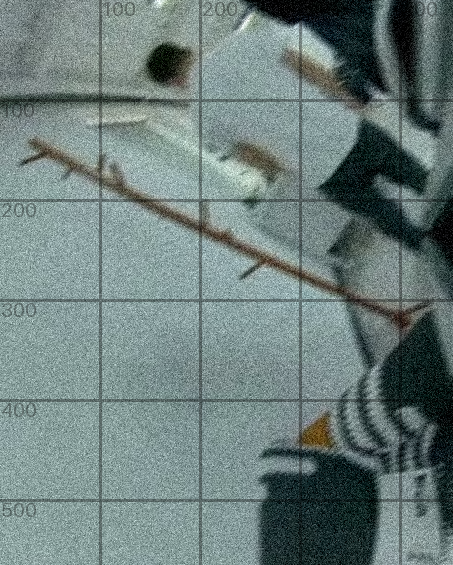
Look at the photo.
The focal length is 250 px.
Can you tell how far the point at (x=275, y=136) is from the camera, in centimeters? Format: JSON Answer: {"result_cm": 85.4}
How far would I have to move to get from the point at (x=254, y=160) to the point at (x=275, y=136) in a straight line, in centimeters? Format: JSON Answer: {"result_cm": 17.7}
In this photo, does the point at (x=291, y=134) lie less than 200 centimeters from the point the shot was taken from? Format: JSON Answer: {"result": true}
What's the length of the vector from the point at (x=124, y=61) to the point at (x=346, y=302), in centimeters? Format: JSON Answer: {"result_cm": 330.4}
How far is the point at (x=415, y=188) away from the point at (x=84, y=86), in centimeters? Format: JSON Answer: {"result_cm": 265.4}
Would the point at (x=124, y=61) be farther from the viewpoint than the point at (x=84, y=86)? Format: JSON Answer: {"result": true}
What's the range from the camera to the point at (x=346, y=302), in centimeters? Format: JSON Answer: {"result_cm": 167.8}
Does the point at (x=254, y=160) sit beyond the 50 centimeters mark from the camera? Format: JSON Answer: {"result": true}
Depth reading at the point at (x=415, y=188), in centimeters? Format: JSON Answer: {"result_cm": 89.3}
